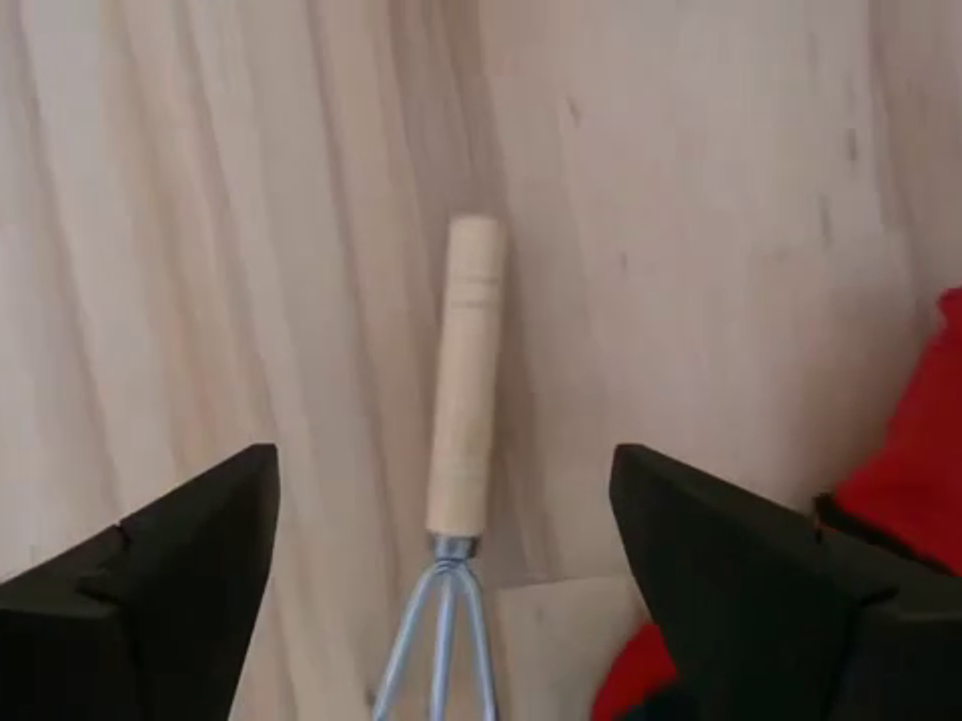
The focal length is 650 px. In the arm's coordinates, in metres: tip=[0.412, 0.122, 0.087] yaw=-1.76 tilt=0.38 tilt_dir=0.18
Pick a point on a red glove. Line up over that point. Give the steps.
Red glove: at (948, 441)
Where the gripper would land: (468, 430)
Offset right in the image ≈ 0.116 m
Offset up in the image ≈ 0.000 m
Image right, in the arm's axes = (cos(yaw), sin(yaw)) = (cos(-1.76), sin(-1.76)) = (-0.188, -0.982)
Image up, in the arm's axes = (-sin(yaw), cos(yaw)) = (0.982, -0.188)
Move = offset right × image right + offset up × image up = 0.116 × (-0.188, -0.982) + 0.000 × (0.982, -0.188) = (-0.022, -0.114) m
Goal = tip + move = (0.412, 0.122) + (-0.022, -0.114) = (0.390, 0.008) m
Distance to move = √((-0.022)² + (-0.114)²) = 0.116 m
Lined up to begin with (within 0.02 m)? 0.116 ≥ 0.02, so no
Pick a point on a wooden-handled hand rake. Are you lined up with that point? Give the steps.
Wooden-handled hand rake: at (465, 381)
Where the gripper would land: (468, 430)
Offset right in the image ≈ -0.001 m
Offset up in the image ≈ 0.014 m
Image right, in the arm's axes = (cos(yaw), sin(yaw)) = (cos(-1.76), sin(-1.76)) = (-0.188, -0.982)
Image up, in the arm's axes = (-sin(yaw), cos(yaw)) = (0.982, -0.188)
Move = offset right × image right + offset up × image up = -0.001 × (-0.188, -0.982) + 0.014 × (0.982, -0.188) = (0.014, -0.002) m
Goal = tip + move = (0.412, 0.122) + (0.014, -0.002) = (0.426, 0.120) m
Distance to move = √(0.014² + (-0.002)²) = 0.014 m
Lined up (within 0.02 m)? 0.014 < 0.02, so yes
